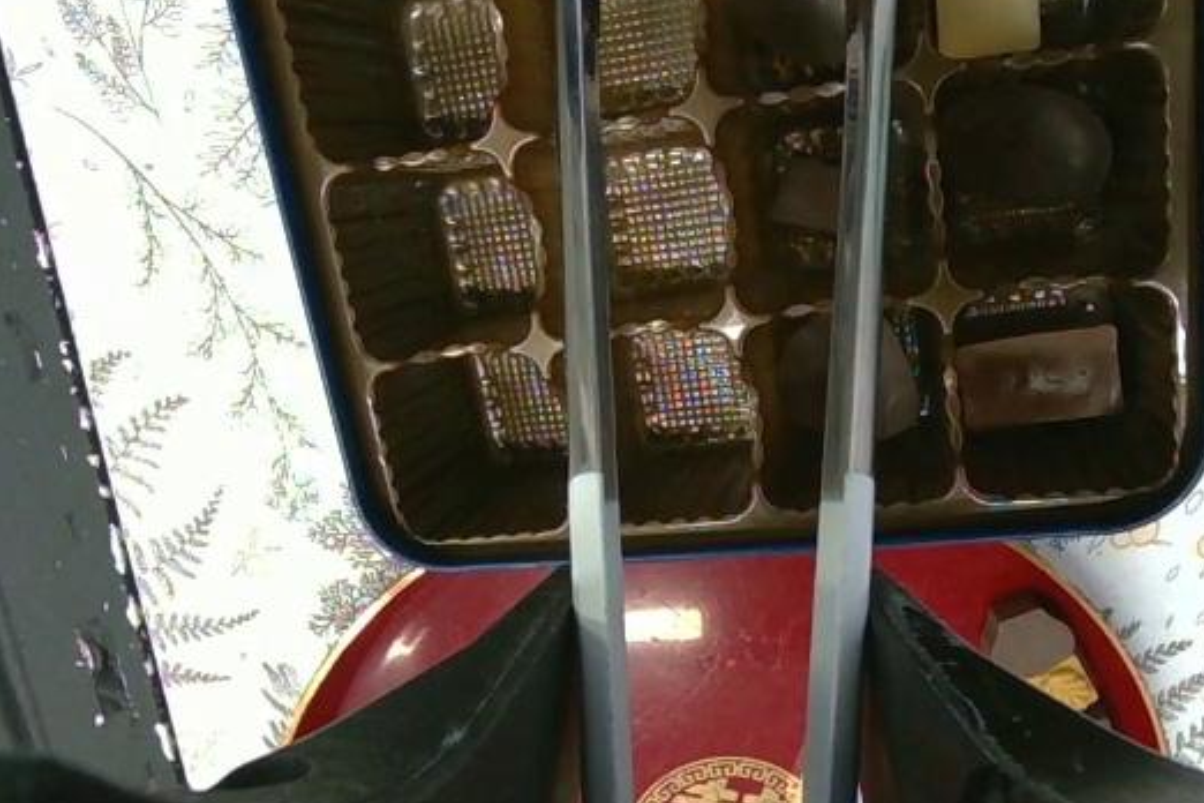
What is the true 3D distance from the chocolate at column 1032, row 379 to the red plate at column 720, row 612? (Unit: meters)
It comes to 0.150 meters.
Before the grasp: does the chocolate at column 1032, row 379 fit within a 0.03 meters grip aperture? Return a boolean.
True
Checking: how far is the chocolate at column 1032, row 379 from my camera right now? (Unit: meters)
I'd say 0.207 meters.
